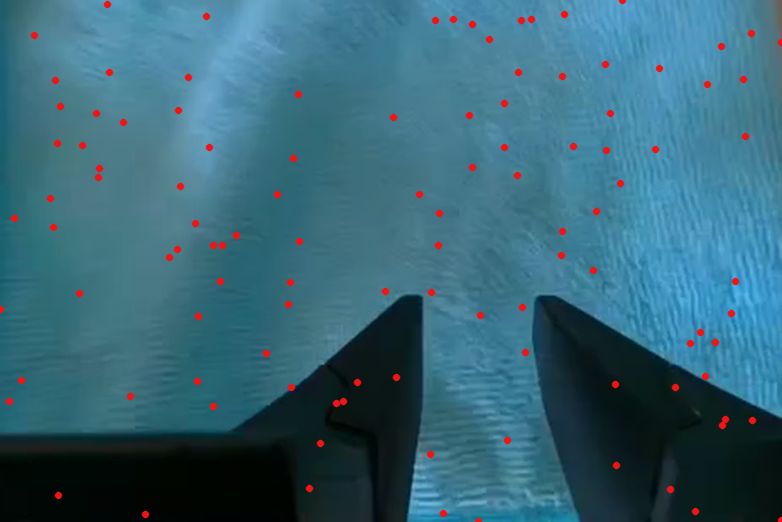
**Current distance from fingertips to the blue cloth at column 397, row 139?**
5.2 cm

